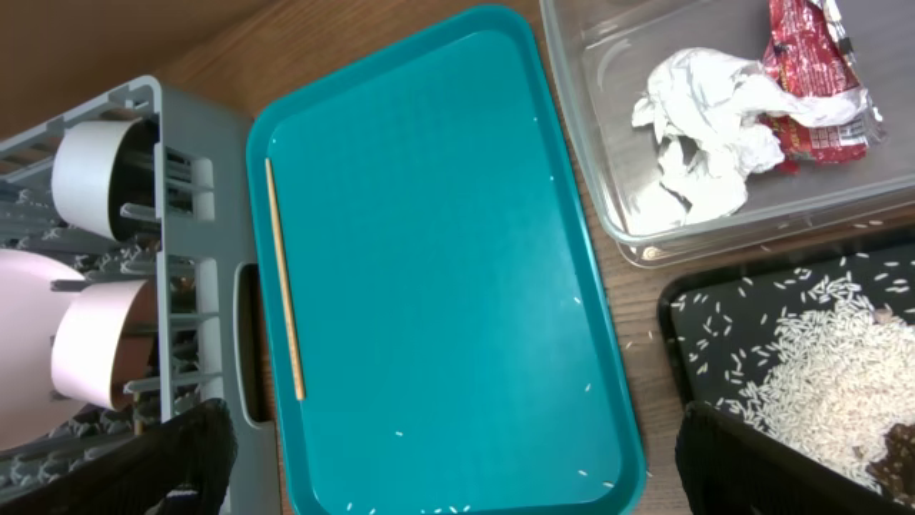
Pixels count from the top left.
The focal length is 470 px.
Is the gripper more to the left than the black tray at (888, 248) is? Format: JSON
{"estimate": true}

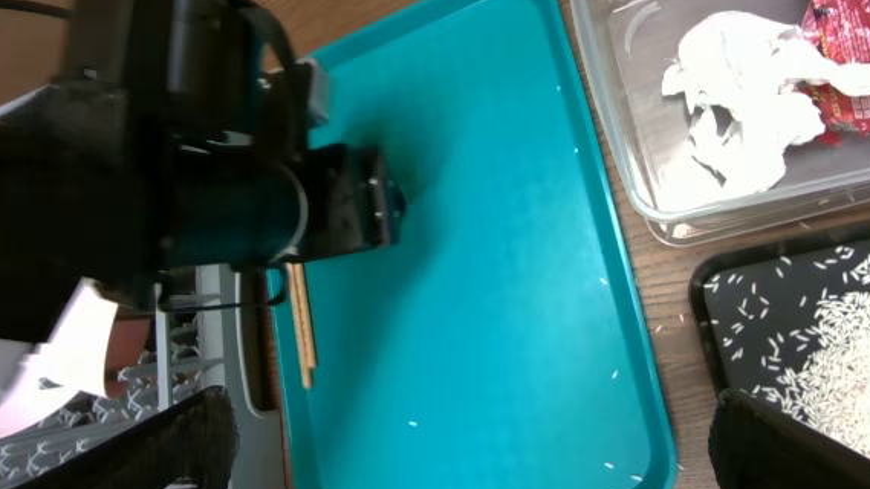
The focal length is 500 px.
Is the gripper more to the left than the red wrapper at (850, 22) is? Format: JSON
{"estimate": true}

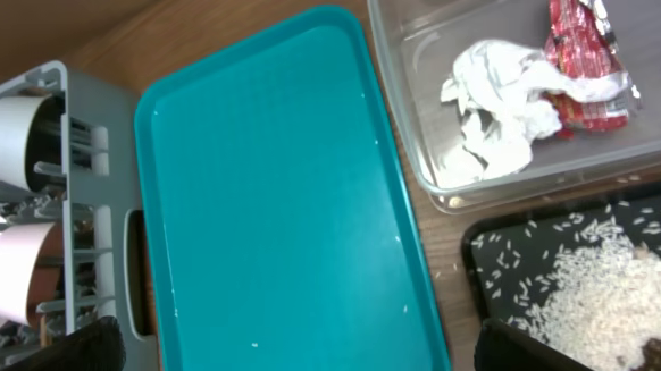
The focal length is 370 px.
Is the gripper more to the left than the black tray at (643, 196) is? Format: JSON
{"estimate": true}

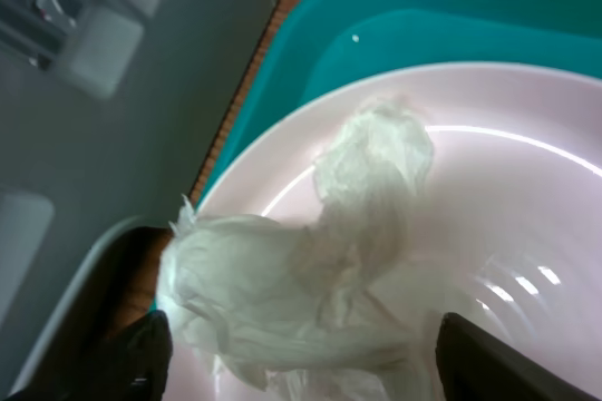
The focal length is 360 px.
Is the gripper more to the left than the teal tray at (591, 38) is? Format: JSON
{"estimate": true}

